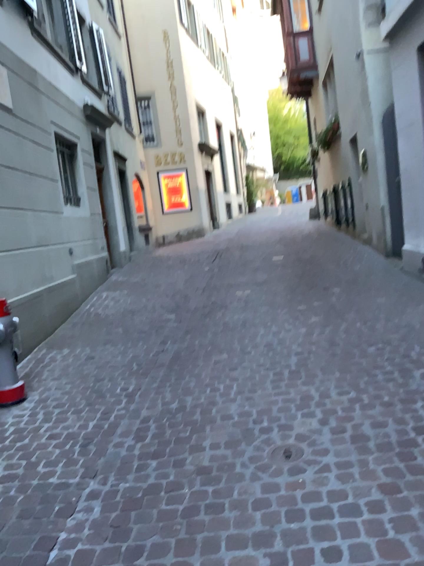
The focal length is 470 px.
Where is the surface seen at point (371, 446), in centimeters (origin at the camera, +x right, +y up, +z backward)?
(73, -78, -216)

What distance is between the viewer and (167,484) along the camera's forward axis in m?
2.18

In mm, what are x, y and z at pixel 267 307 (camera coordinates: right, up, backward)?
(566, -307, -4734)

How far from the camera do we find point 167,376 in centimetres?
346

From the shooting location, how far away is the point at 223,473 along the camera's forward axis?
218cm

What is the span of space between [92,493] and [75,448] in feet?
1.51

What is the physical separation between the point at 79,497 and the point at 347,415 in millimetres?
1383

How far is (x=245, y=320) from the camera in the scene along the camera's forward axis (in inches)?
175

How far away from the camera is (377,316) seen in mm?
3906

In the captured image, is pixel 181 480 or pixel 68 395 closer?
pixel 181 480

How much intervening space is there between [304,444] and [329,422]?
23 cm

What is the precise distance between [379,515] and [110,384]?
2191 mm

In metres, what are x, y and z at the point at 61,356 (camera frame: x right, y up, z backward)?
(-1.32, -0.70, -4.17)

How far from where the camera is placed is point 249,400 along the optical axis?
284cm

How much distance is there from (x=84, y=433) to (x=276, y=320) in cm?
207

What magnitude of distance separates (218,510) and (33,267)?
372 centimetres

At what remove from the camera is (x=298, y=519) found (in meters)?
1.81

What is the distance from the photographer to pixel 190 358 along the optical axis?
147 inches

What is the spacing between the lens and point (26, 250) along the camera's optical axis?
15.9 ft
